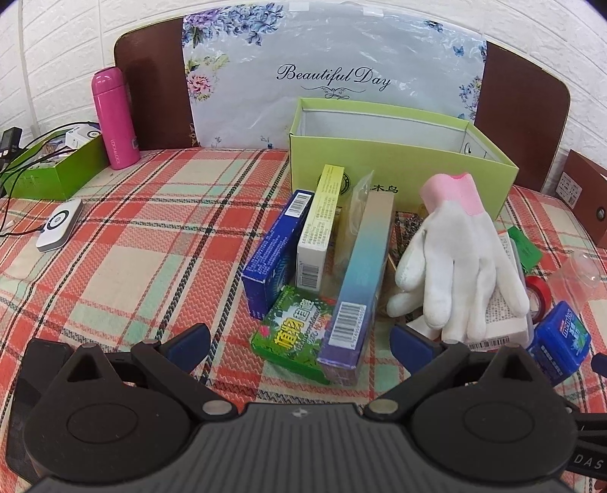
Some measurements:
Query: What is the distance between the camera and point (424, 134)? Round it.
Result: 39 centimetres
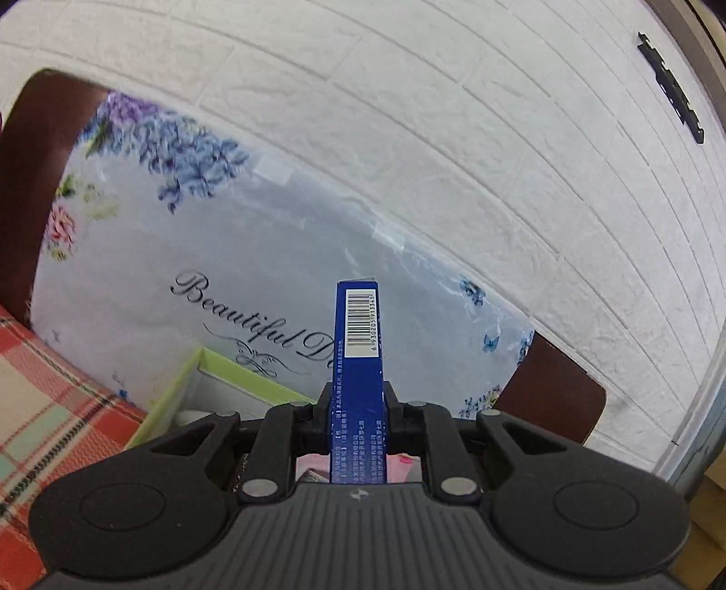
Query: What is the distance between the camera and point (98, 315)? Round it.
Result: 24 centimetres
